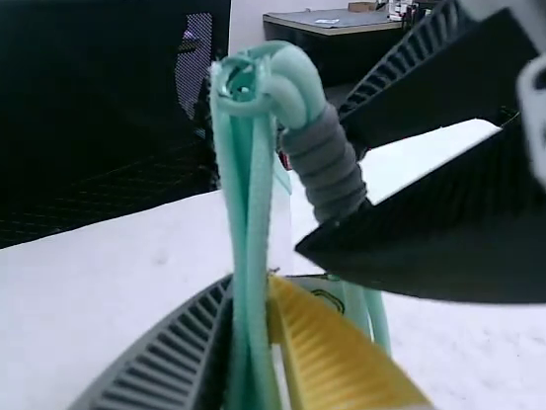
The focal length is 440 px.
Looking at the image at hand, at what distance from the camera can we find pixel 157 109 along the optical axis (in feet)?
2.263

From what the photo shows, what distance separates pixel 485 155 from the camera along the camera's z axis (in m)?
0.075

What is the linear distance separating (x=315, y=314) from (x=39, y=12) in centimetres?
58.8

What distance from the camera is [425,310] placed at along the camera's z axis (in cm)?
35.1

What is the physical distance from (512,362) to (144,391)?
0.298 metres

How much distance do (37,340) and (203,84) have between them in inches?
19.00

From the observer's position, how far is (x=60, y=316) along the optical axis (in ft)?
1.179

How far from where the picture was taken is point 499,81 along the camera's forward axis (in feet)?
0.342

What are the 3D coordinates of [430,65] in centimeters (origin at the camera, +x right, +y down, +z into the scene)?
(3.8, -3.3, 10.7)

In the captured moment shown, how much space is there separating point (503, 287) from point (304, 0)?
92.73 inches

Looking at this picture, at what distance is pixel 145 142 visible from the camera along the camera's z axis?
0.706 m

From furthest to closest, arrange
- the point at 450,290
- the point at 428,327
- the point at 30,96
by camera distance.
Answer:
the point at 30,96, the point at 428,327, the point at 450,290

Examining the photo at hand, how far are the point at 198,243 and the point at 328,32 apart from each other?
63.45 inches

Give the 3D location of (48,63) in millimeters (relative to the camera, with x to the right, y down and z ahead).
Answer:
(-287, -181, 576)

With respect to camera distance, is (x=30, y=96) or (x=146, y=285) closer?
(x=146, y=285)

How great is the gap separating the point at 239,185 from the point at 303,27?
1991 mm

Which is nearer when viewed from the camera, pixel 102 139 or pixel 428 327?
pixel 428 327

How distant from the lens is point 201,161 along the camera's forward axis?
2.566 feet

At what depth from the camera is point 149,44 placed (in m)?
0.635

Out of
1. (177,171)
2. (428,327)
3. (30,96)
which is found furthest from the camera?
(177,171)

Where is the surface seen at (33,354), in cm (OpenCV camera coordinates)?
(-17.3, 10.8, 32.5)

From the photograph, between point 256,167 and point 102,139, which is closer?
point 256,167

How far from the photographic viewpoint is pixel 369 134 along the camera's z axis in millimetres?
121
